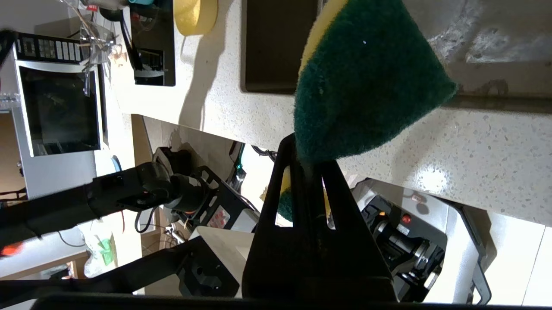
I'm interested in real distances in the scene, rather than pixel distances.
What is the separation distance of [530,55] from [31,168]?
1.900 m

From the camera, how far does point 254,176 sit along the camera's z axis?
6.057 ft

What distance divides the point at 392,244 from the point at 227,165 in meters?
1.357

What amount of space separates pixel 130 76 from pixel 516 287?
59.73 inches

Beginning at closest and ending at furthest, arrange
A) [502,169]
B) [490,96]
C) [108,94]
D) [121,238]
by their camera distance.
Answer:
[502,169]
[490,96]
[108,94]
[121,238]

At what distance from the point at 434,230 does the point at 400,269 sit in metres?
0.187

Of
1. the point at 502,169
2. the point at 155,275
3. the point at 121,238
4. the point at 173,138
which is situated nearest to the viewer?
the point at 502,169

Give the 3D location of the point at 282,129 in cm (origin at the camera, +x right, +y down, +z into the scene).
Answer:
(0.9, -4.7, 48.2)

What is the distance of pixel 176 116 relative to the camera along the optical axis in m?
0.773

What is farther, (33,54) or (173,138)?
(173,138)

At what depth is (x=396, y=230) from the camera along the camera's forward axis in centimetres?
100.4

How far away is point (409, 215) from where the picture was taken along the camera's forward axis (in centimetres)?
94.1

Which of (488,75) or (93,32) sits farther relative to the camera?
(93,32)

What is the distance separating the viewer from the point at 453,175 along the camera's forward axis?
0.303 meters

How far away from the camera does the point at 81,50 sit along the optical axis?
3.522 feet

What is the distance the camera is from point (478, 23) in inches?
17.15

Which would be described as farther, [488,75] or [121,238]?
[121,238]

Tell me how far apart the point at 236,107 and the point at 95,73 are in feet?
3.013

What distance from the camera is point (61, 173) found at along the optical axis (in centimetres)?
149.5

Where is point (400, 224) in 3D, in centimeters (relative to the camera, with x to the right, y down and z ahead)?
(43.7, 24.3, 97.8)

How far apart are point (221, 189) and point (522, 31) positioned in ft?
2.077

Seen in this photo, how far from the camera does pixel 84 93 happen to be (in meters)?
1.163

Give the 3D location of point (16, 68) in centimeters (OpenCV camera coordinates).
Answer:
(-96.0, -32.5, 101.0)
